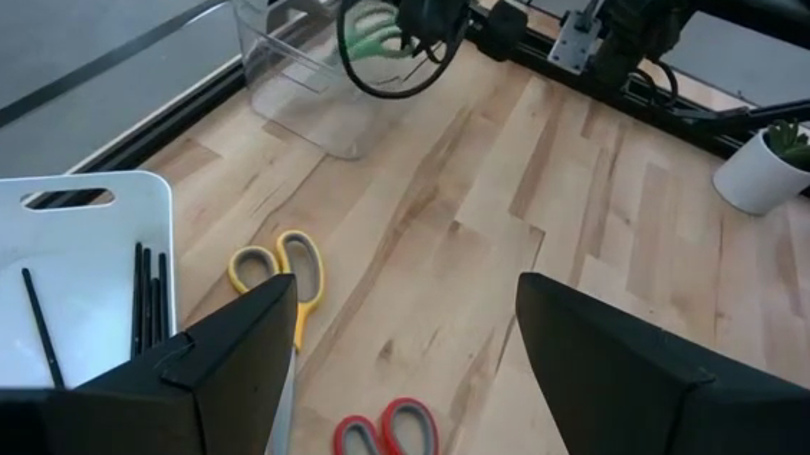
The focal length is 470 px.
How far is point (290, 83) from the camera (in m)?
0.44
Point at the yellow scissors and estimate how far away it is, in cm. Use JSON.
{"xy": [280, 263], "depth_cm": 38.4}
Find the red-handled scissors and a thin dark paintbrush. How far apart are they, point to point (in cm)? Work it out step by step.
Red-handled scissors: at (414, 406), depth ≈ 33.4 cm
Thin dark paintbrush: at (25, 271), depth ≈ 34.0 cm
Difference across the image ≈ 30.3 cm
Depth difference = 34.0 − 33.4 = 0.6 cm
Total distance = √(difference across the image² + depth difference²) = √(30.3² + 0.6²) = 30.3 cm
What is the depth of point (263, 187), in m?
0.44
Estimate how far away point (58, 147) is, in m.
1.49
